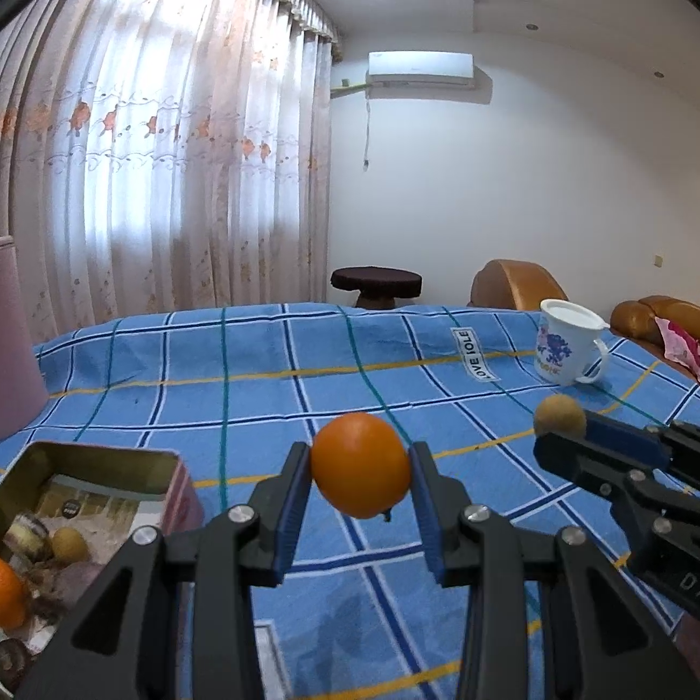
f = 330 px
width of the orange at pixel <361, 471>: 4 centimeters
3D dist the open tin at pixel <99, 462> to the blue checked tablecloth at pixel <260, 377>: 21 centimeters
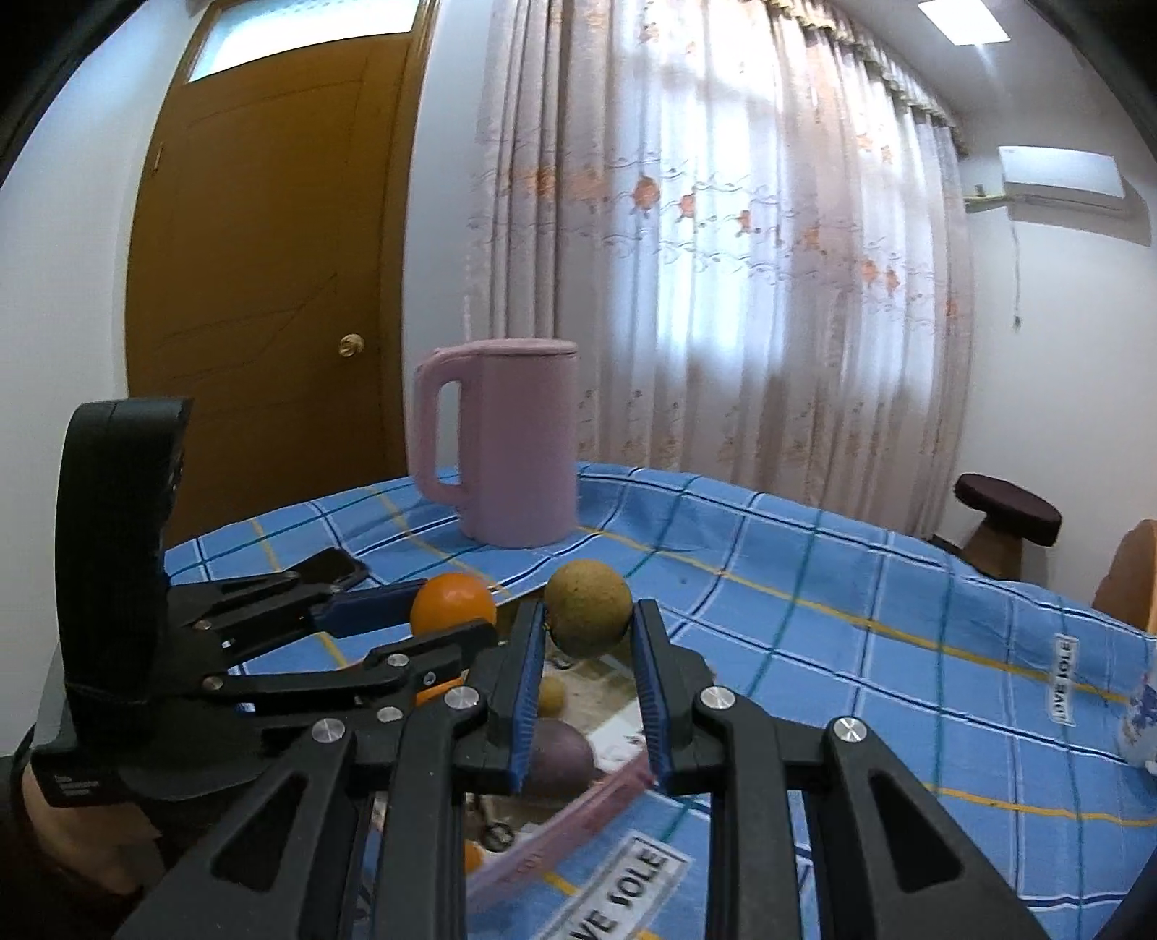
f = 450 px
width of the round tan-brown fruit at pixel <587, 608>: 2 centimeters
